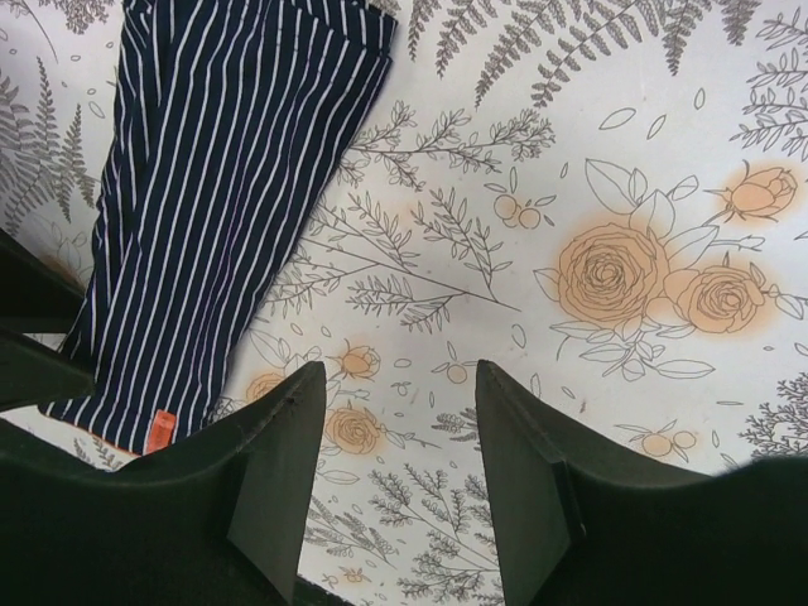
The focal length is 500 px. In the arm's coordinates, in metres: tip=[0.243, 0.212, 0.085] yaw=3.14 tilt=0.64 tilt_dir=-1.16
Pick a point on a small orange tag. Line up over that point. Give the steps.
Small orange tag: at (164, 423)
Going straight down, the gripper lands at: (450, 306)
Error right in the image ≈ -0.152 m
Error up in the image ≈ -0.074 m
Image right, in the arm's axes = (cos(yaw), sin(yaw)) = (cos(3.14), sin(3.14)) = (-1.000, 0.002)
Image up, in the arm's axes = (-sin(yaw), cos(yaw)) = (-0.002, -1.000)
Move = error right * image right + error up * image up = -0.152 * (-1.000, 0.002) + (-0.074) * (-0.002, -1.000) = (0.152, 0.074) m
Goal = tip + move = (0.243, 0.212) + (0.152, 0.074) = (0.395, 0.286) m
Distance to move = sqrt(0.152^2 + 0.074^2) = 0.169 m
Lined up before moving (within 0.02 m)? 0.169 >= 0.02, so no
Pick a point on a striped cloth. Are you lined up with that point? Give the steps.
Striped cloth: at (245, 97)
Going straight down, the gripper lands at: (450, 306)
Error right in the image ≈ -0.085 m
Error up in the image ≈ 0.086 m
Image right, in the arm's axes = (cos(yaw), sin(yaw)) = (cos(3.14), sin(3.14)) = (-1.000, 0.002)
Image up, in the arm's axes = (-sin(yaw), cos(yaw)) = (-0.002, -1.000)
Move = error right * image right + error up * image up = -0.085 * (-1.000, 0.002) + 0.086 * (-0.002, -1.000) = (0.085, -0.086) m
Goal = tip + move = (0.243, 0.212) + (0.085, -0.086) = (0.328, 0.126) m
Distance to move = sqrt(0.085^2 + (-0.086)^2) = 0.121 m
Lined up (within 0.02 m)? 0.121 >= 0.02, so no
